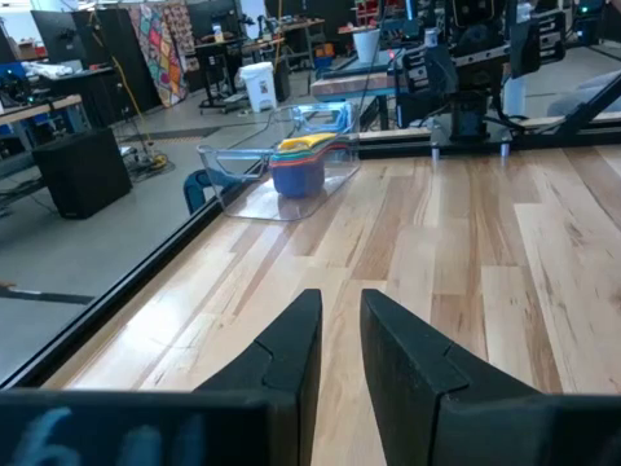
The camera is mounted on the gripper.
Which sits in front relative to the camera, pixel (551, 197) or pixel (243, 53)?
Pixel (551, 197).
does the camera sit more than 100 cm from pixel (412, 130)
No.
What depth would a depth sensor at the camera report for pixel (494, 337)?
32.6 cm.
How much distance separates the camera from pixel (525, 172)?
59.5 cm.
hey which is further back, pixel (300, 354) or pixel (202, 148)
Pixel (202, 148).
What's the 3D distance pixel (525, 172) to pixel (300, 354)?
61.8 cm.
